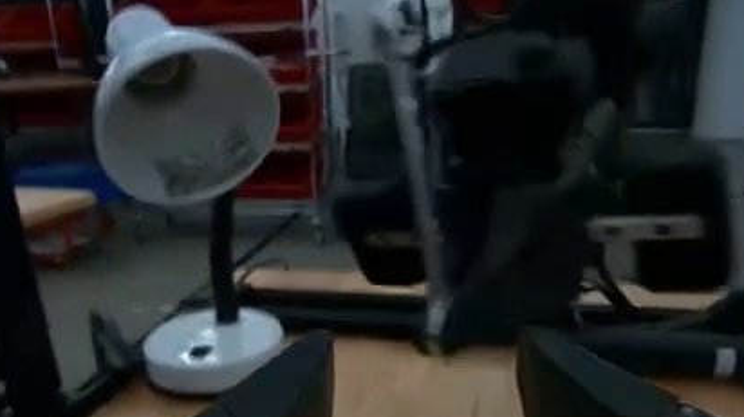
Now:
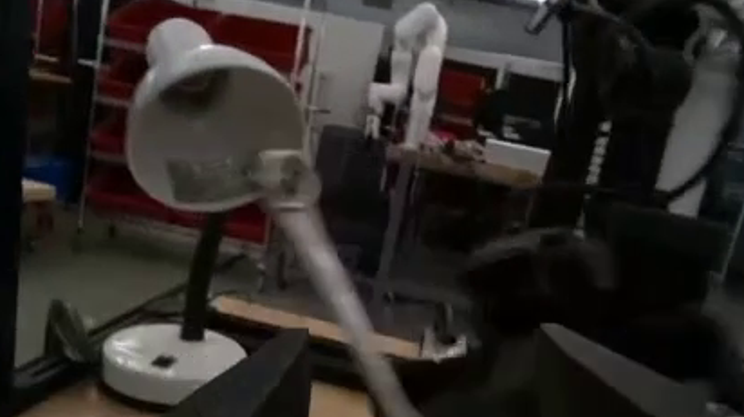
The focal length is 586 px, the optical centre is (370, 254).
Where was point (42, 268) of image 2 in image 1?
[107, 268]
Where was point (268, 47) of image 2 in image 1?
[271, 1]
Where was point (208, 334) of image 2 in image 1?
[244, 315]
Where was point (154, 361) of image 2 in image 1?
[191, 353]
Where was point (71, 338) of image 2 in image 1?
[114, 345]
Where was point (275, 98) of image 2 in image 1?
[242, 73]
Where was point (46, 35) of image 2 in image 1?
[63, 39]
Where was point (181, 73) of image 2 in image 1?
[133, 67]
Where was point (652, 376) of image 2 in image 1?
on the gripper
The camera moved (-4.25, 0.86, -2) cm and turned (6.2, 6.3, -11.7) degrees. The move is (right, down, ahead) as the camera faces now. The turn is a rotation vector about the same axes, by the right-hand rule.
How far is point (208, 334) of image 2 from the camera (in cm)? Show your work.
Same point in image 1: (244, 315)
Lens distortion: small
Corrected for the turn = (244, 315) rotated by (-6.2, -6.3, 11.7) degrees = (156, 348)
Shift in x = 156 − 208 = -52 px
Pixels from centre = 156 − 370 = -214 px
Depth = (focal length × move right − pixels from centre × move ahead) ÷ shift = (586 × (-4.25) − (-214) × (-2)) ÷ (-52) = (-2490.5 − 428) ÷ (-52) = -2918.5 ÷ (-52) = 56.1 cm
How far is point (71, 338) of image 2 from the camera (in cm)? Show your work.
Same point in image 1: (114, 345)
Lens distortion: small
Corrected for the turn = (114, 345) rotated by (-6.2, -6.3, 11.7) degrees = (6, 353)
Shift in x = 6 − 71 = -65 px
Pixels from centre = 6 − 370 = -364 px
Depth = (focal length × move right − pixels from centre × move ahead) ÷ shift = (586 × (-4.25) − (-364) × (-2)) ÷ (-65) = (-2490.5 − 728) ÷ (-65) = -3218.5 ÷ (-65) = 49.5 cm
